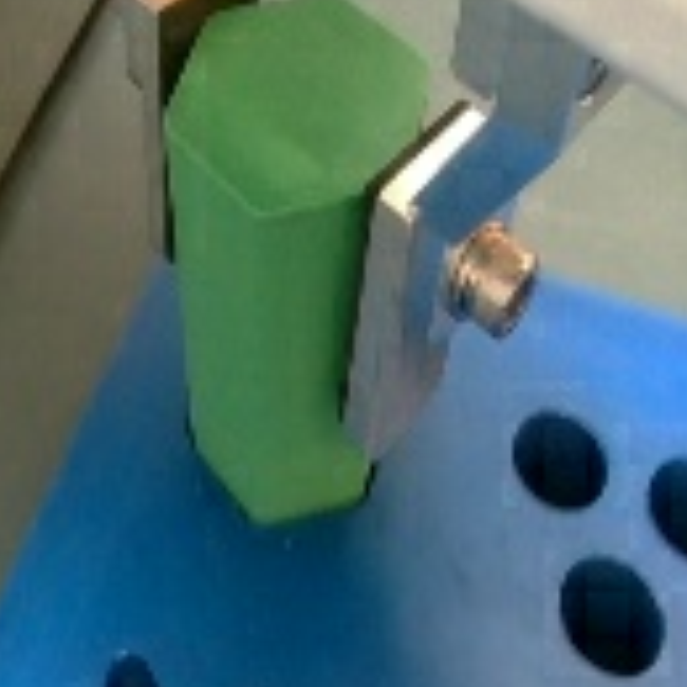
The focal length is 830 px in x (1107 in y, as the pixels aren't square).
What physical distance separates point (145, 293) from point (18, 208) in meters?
0.109

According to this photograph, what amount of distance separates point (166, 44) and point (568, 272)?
0.170m

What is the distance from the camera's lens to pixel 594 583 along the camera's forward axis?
16.9 cm

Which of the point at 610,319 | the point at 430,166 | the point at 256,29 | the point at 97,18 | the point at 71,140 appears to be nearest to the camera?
the point at 430,166

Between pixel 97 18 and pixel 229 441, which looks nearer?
pixel 229 441

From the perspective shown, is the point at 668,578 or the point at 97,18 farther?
the point at 97,18

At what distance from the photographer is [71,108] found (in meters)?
0.299

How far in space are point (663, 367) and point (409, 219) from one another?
9.6 centimetres

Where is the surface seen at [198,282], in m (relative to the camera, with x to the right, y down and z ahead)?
(-0.024, -0.007, 0.136)

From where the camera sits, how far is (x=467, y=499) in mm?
169

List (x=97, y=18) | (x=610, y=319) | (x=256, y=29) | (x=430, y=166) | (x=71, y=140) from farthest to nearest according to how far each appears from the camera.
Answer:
1. (x=97, y=18)
2. (x=71, y=140)
3. (x=610, y=319)
4. (x=256, y=29)
5. (x=430, y=166)

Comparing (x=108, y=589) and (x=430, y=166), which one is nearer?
(x=430, y=166)

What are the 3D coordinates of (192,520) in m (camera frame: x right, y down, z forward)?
(-0.029, 0.026, 0.158)

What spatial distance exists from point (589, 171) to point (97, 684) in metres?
0.216

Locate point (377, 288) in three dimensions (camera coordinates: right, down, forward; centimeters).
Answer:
(0.5, -0.6, 11.9)

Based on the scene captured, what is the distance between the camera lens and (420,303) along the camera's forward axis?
12.0 centimetres

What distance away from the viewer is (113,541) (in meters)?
0.154

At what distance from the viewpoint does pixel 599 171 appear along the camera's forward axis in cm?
29.3

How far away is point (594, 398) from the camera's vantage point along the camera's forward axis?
0.178 m

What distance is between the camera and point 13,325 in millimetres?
248

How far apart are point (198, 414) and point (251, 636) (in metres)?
0.034

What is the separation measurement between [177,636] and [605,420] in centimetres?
9.2

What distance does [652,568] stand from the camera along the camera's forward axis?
16.4cm
